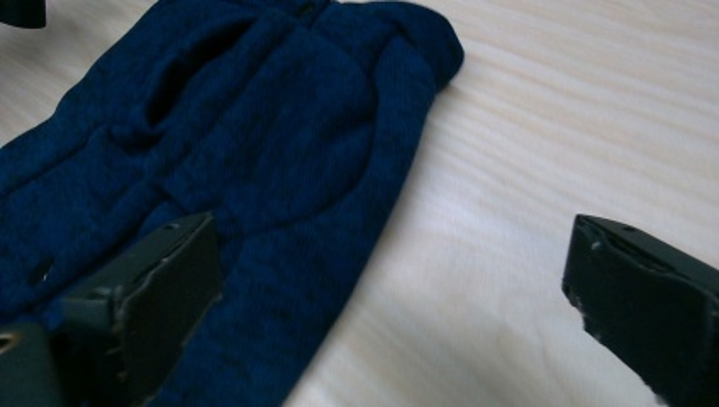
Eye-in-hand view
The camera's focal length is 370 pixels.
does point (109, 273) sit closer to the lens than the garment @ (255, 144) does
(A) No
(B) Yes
B
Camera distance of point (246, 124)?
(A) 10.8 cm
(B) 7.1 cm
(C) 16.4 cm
C
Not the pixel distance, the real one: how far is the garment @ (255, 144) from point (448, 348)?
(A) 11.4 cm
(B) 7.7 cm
A
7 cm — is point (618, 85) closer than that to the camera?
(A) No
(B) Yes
A
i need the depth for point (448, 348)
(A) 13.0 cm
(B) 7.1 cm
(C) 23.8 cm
A
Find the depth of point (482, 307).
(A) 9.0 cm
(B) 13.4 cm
B
